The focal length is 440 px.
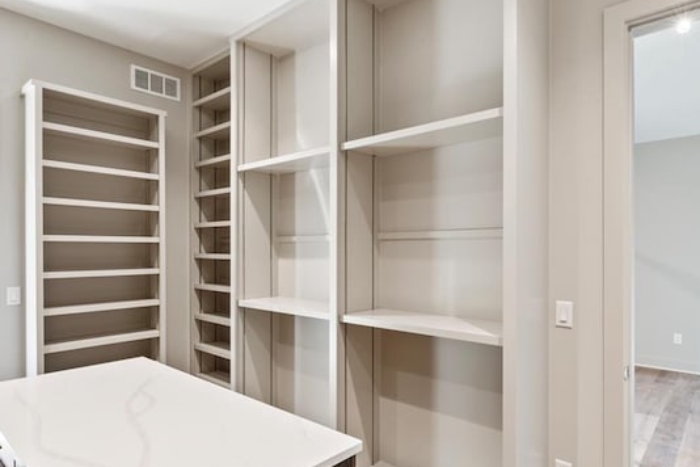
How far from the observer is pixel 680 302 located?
16.7ft

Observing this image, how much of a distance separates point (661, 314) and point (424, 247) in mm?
4656

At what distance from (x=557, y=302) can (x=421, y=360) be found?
2.53ft

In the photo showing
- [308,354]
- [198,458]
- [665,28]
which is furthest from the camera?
[308,354]

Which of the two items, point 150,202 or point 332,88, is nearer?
point 332,88

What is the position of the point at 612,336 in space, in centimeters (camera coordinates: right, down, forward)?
(107, 42, 172)

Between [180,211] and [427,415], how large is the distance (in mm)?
2395

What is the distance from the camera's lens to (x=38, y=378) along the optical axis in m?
1.67

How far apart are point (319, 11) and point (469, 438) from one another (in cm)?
243

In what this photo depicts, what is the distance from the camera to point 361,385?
7.66ft

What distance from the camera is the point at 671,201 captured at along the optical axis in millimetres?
5212

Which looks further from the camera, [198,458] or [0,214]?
[0,214]

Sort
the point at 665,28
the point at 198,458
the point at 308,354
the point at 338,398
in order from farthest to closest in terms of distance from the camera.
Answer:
1. the point at 308,354
2. the point at 338,398
3. the point at 665,28
4. the point at 198,458

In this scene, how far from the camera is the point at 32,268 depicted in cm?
256

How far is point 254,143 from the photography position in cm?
299

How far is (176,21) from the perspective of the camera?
9.25 feet

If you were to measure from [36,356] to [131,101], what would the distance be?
1797 millimetres

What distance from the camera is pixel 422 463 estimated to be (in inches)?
88.8

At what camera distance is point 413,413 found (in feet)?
7.55

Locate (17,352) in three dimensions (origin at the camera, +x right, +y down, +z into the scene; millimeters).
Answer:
(-1966, 706, 2635)

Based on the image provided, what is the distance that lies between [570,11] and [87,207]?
3.03 m

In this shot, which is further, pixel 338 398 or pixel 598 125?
pixel 338 398

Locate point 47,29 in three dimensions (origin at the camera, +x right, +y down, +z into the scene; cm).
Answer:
(-190, -128, 288)
